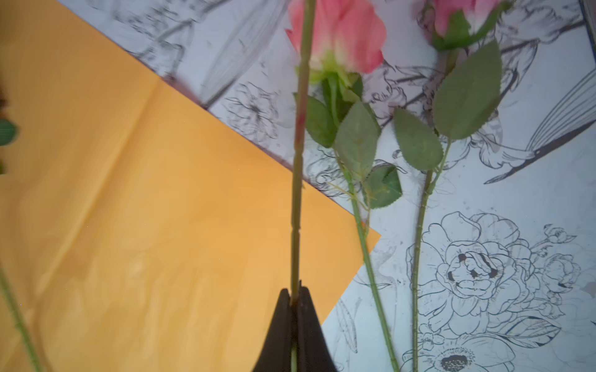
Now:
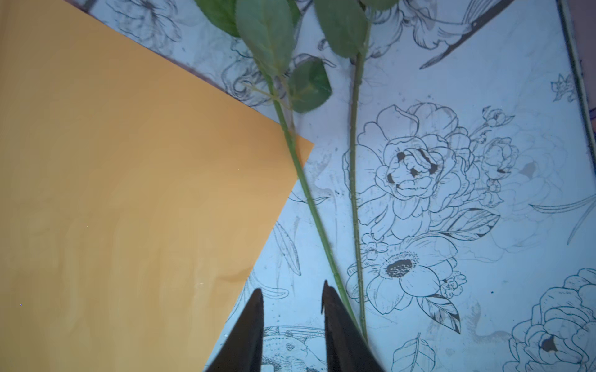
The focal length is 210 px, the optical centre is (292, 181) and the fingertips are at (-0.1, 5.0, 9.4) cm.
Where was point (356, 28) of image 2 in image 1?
[432, 151]
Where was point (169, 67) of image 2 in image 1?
[264, 158]
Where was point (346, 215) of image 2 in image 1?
[406, 303]
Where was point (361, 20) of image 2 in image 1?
[438, 146]
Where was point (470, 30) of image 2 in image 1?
[533, 156]
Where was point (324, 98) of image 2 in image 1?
[394, 198]
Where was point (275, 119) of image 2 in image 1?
[349, 211]
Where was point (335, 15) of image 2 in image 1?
[412, 136]
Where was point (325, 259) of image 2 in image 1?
[383, 342]
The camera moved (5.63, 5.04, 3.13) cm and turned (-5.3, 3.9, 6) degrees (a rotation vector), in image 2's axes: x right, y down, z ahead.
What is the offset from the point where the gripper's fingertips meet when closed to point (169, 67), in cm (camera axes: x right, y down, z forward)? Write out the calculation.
Match in image 1: (264, 158)
Lens distortion: small
Without the rotation = (264, 158) rotated by (5.3, -3.9, -6) degrees = (245, 142)
Shift in x = 245 - 169 = 76 px
Pixels from centre = 245 - 292 = -47 px
Depth = (focal length × move right - pixels from centre × move ahead) / shift = (210 × 5.63 - (-47) × 3.13) / 76 = (1182.3 - (-147.11)) / 76 = 1329.41 / 76 = 17.5 cm
Right of the camera ≈ -10.3 cm
Down from the camera ≈ -8.9 cm
From the fingertips = (right, down, depth) - fingertips = (-10.3, -8.9, 17.5) - (-0.1, 5.0, 9.4) = (-10.2, -13.9, 8.1) cm
Is that point where the fingertips would close? no
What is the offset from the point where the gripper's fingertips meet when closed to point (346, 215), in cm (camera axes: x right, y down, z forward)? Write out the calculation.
Match in image 1: (406, 303)
Lens distortion: small, but non-square pixels can throw off triangulation
Estimated depth ≈ 18.3 cm
Right of the camera ≈ 4.7 cm
Down from the camera ≈ 2.8 cm
From the fingertips = (right, down, depth) - fingertips = (4.7, 2.8, 18.3) - (-0.1, 5.0, 9.4) = (4.8, -2.2, 8.9) cm
Is that point where the fingertips would close? no
